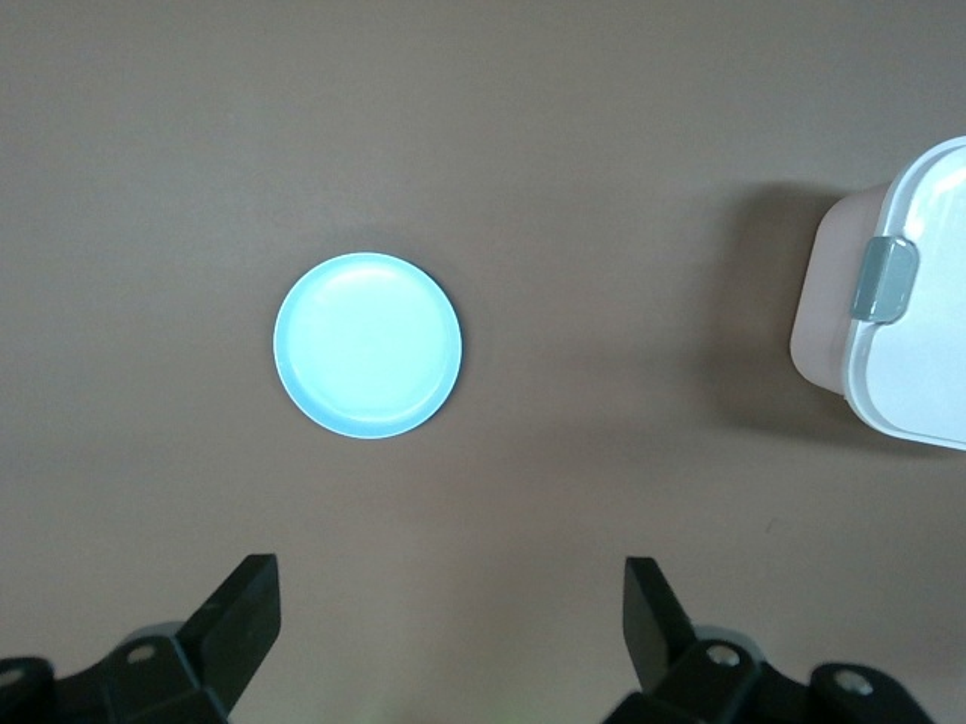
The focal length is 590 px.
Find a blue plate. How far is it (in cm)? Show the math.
Pixel: (367, 328)
Endpoints: (273, 346), (461, 346)
Apparent size = 461 - 273 = 188 px
True size ≈ 18.7 cm
Distance from the camera = focal length · true size / apparent size = 590 · 18.7 / 188 = 58.7 cm
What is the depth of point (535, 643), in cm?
65.1
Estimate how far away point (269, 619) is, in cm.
14.6
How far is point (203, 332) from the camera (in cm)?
59.0
